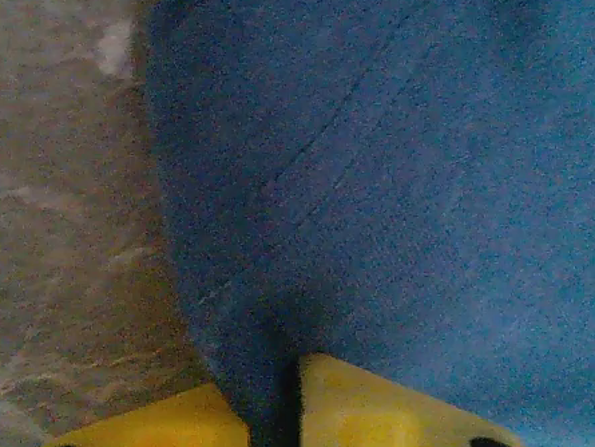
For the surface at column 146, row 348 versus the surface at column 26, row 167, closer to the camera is the surface at column 26, row 167.
